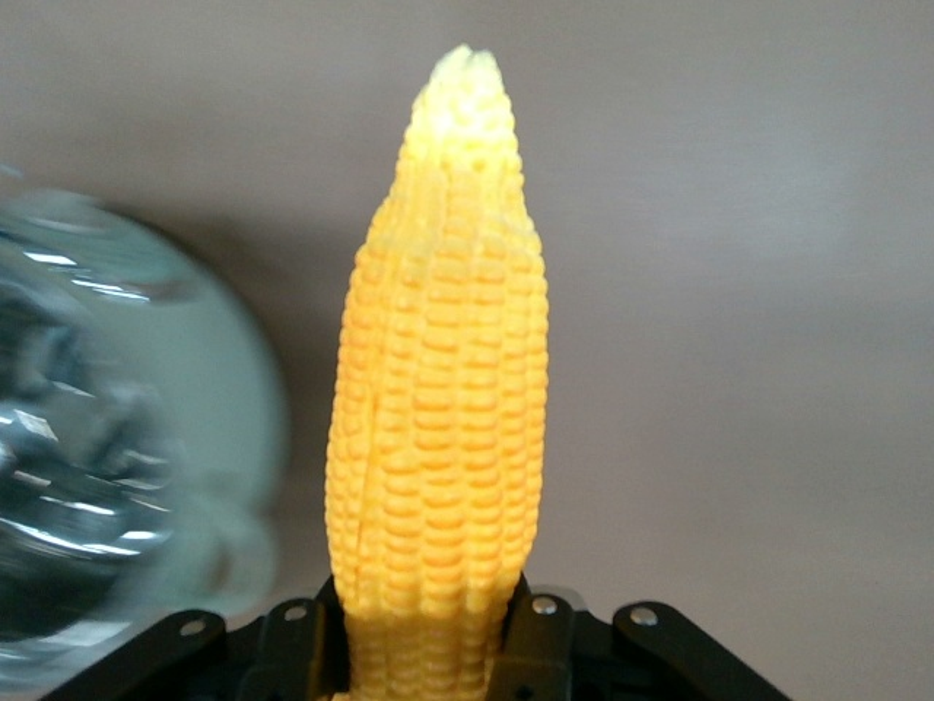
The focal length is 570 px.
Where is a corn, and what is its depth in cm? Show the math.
Pixel: (435, 444)
Edge pixels: (338, 369), (546, 381)
Apparent span = sqrt((546 - 338)^2 + (381 - 369)^2) = 208 px
Real span: about 4.2 cm
Distance = focal length * real span / apparent span = 570 * 4.2 / 208 = 11.5 cm
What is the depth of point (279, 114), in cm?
34.9
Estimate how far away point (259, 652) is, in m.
0.100
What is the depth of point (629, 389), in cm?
36.9
